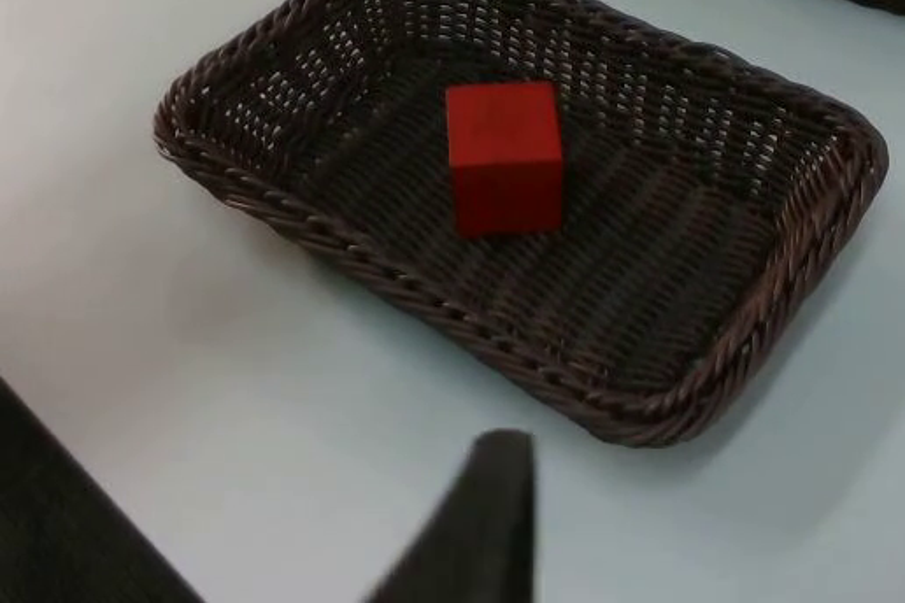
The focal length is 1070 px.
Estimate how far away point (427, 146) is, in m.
0.53
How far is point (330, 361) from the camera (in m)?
0.46
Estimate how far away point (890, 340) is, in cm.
46.3
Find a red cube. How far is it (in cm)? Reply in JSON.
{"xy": [504, 130], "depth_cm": 47.0}
